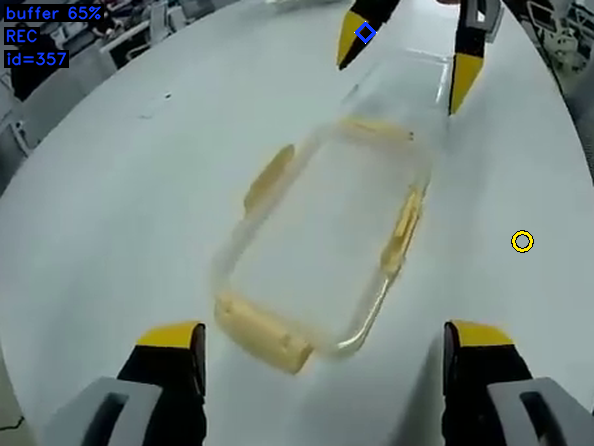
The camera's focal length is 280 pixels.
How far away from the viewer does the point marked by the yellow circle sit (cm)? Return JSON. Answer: {"result_cm": 14.7}
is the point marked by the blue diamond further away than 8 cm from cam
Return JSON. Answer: {"result": true}
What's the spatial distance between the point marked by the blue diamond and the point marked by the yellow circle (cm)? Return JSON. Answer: {"result_cm": 20.1}
